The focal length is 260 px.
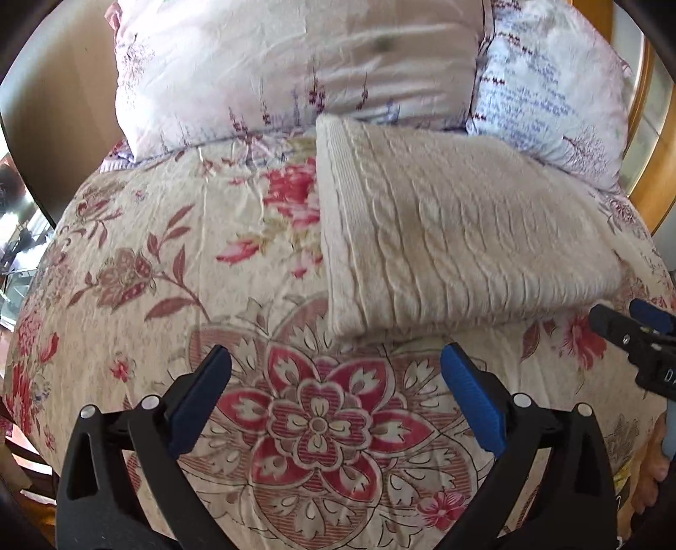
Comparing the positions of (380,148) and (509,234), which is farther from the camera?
(380,148)

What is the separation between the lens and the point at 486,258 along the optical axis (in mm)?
131

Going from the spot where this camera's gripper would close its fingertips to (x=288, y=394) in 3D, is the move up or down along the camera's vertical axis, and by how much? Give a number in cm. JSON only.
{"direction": "down", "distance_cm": 3.0}

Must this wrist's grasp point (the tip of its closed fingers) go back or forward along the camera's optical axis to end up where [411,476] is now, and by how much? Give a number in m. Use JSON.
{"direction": "back", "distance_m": 0.030}

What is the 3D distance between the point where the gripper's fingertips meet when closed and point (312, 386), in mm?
29

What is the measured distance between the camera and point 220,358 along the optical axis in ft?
0.329

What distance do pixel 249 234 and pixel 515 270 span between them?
18.7 cm

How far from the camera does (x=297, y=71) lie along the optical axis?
0.702ft

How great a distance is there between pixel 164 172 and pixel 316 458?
34.3cm

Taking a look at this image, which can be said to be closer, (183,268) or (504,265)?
(504,265)

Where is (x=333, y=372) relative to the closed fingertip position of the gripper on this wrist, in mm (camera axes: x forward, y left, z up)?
(6, 1, -18)

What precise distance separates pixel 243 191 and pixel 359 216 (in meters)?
0.144

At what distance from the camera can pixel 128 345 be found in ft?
0.458

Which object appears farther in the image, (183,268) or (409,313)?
(183,268)

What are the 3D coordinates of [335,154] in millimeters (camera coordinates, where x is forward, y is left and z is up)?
(170, 1, 86)

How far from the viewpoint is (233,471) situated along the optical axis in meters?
0.099

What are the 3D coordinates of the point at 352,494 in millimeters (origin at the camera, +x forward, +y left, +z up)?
(98, -8, -111)

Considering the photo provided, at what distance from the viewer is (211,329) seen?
0.497ft

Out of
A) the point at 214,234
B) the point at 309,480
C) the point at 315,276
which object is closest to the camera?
the point at 309,480

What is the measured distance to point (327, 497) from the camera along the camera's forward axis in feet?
0.319

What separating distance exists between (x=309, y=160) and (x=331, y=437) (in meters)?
0.244

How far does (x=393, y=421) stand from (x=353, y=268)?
0.083 meters

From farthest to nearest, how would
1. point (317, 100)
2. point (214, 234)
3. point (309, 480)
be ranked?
point (317, 100)
point (214, 234)
point (309, 480)

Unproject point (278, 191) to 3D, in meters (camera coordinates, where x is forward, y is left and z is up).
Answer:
(0.223, 0.052, 0.077)

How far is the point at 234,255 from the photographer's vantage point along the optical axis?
18.4cm

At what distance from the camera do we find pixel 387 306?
0.384ft

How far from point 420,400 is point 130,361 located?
0.191 meters
